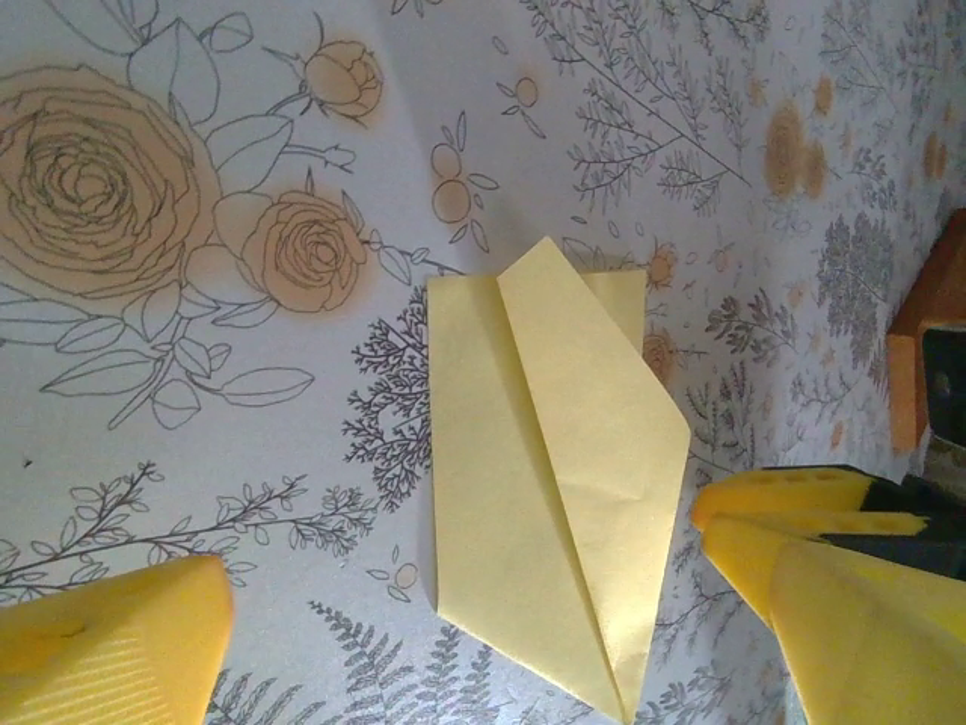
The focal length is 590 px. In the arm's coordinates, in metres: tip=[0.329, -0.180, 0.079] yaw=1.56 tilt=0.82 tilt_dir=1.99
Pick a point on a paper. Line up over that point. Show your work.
Paper: pixel (562, 437)
Where the gripper would land: (313, 485)
Error right in the picture ≈ 0.084 m
Error up in the picture ≈ -0.004 m
Picture right, in the arm's axes = (cos(yaw), sin(yaw)) = (cos(1.56), sin(1.56)) = (0.011, 1.000)
Picture up, in the arm's axes = (-sin(yaw), cos(yaw)) = (-1.000, 0.011)
Move = error right × picture right + error up × picture up = 0.084 × (0.011, 1.000) + (-0.004) × (-1.000, 0.011) = (0.005, 0.084) m
Target = tip + move = (0.329, -0.180) + (0.005, 0.084) = (0.334, -0.096) m
Distance to move = √(0.005² + 0.084²) = 0.084 m
Lined up before moving (within 0.02 m)? 0.084 ≥ 0.02, so no
